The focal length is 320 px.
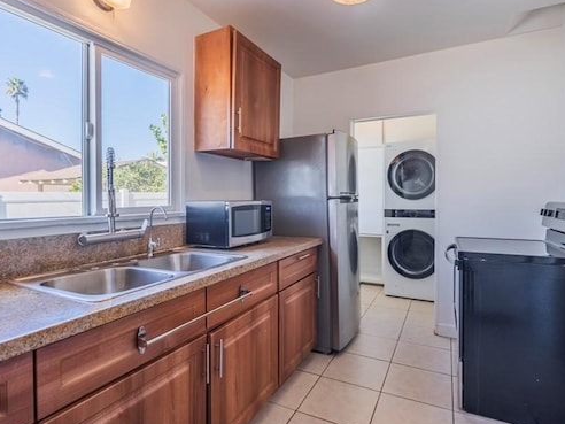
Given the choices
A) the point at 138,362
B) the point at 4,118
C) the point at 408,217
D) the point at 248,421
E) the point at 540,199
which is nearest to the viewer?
the point at 138,362

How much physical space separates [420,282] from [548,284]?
6.91ft

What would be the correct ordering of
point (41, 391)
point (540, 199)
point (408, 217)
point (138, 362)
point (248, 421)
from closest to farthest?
point (41, 391), point (138, 362), point (248, 421), point (540, 199), point (408, 217)

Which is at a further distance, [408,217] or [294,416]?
[408,217]

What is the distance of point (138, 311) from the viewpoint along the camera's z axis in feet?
3.39

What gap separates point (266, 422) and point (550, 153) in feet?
9.11

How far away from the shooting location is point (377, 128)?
13.9ft

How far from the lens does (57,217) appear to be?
4.84ft

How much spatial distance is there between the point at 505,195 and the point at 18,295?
3.12 m

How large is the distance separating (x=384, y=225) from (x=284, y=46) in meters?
2.31

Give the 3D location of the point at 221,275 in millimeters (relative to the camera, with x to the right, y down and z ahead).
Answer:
(-256, 262, 1360)

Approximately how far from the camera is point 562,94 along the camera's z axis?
7.95 feet

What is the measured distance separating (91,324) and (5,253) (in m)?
0.69

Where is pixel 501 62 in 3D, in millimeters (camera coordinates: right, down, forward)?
(1799, -1229, 2616)

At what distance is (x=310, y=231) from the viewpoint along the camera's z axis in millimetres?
2499

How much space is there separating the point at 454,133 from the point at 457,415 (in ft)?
6.94

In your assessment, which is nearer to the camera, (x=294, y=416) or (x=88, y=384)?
(x=88, y=384)

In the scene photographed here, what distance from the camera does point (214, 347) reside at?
4.42 feet

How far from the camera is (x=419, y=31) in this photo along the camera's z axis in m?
2.50

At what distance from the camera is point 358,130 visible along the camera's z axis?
4.36m

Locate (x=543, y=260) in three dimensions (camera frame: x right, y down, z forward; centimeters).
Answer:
(134, 25, 165)

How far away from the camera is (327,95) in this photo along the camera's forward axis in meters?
3.38

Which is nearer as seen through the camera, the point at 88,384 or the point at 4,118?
the point at 88,384
